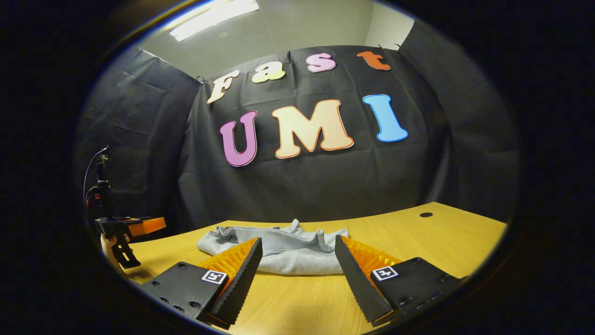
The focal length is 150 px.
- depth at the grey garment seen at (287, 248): 342 mm
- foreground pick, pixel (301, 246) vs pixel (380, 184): Pixel (301, 246)
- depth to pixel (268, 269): 269 mm
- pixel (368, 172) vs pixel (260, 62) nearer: Pixel (368, 172)
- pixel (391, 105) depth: 595 mm
